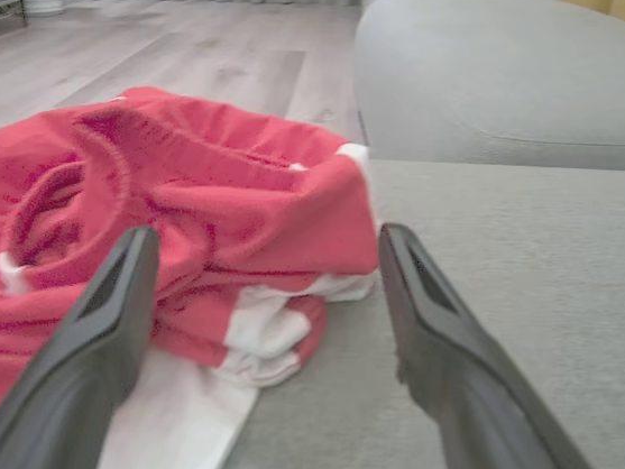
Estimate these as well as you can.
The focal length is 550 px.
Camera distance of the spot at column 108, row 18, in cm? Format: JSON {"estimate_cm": 288.4}
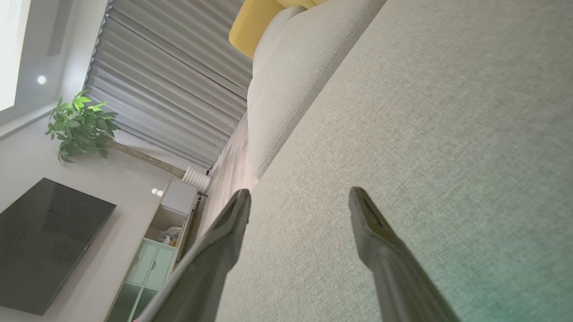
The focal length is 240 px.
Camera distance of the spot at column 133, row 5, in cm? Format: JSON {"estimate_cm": 308.3}
